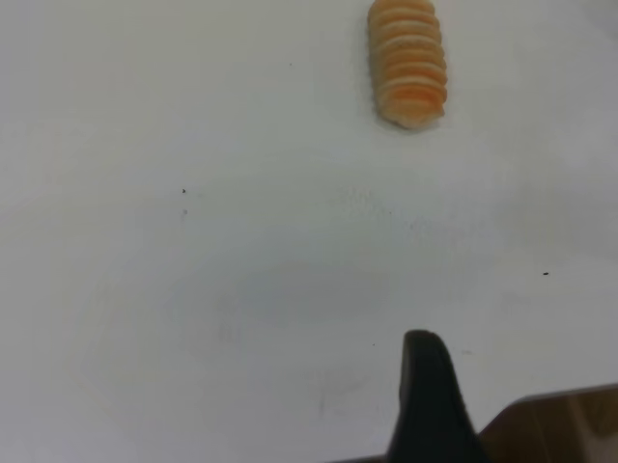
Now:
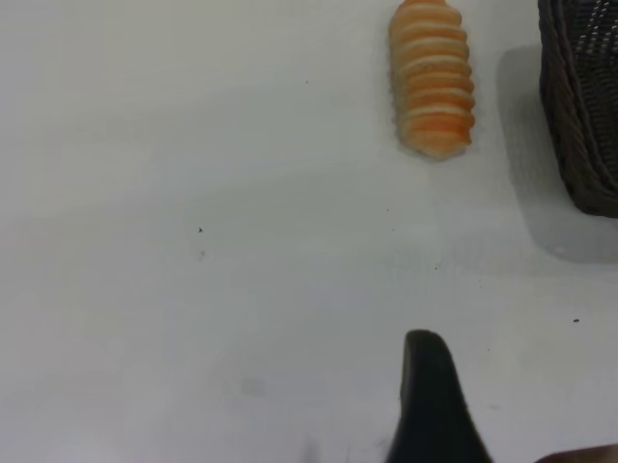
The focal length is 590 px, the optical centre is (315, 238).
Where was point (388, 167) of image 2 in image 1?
[367, 138]
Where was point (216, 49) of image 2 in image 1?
[206, 36]
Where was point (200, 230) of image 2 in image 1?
[184, 192]
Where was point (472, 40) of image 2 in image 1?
[444, 31]
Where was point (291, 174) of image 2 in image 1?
[274, 143]
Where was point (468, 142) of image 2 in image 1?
[442, 114]
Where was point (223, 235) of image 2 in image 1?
[207, 197]
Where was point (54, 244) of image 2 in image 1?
[40, 204]
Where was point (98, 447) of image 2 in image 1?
[72, 392]
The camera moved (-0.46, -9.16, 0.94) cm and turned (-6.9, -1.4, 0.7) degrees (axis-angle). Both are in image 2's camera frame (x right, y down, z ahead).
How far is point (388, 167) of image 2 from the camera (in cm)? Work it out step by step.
Same point in image 1: (367, 138)
Lens distortion: small
Corrected for the turn = (367, 138) rotated by (6.9, 1.4, -0.7) degrees = (382, 62)
Disparity in y = 62 - 167 = -105 px
Pixels from centre = 62 - 238 = -176 px
Depth = (focal length × move down - pixels from centre × move ahead) / disparity = (590 × (-9.16) - (-176) × 0.94) / (-105) = (-5404.4 - (-165.44)) / (-105) = -5238.96 / (-105) = 49.9 cm
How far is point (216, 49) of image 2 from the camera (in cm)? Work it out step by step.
Same point in image 1: (206, 36)
Lens distortion: small
Corrected for the turn = (206, 36) rotated by (6.9, 1.4, -0.7) degrees = (213, -45)
Disparity in y = -45 - 49 = -94 px
Pixels from centre = -45 - 238 = -283 px
Depth = (focal length × move down - pixels from centre × move ahead) / disparity = (590 × (-9.16) - (-283) × 0.94) / (-94) = (-5404.4 - (-266.02)) / (-94) = -5138.38 / (-94) = 54.7 cm
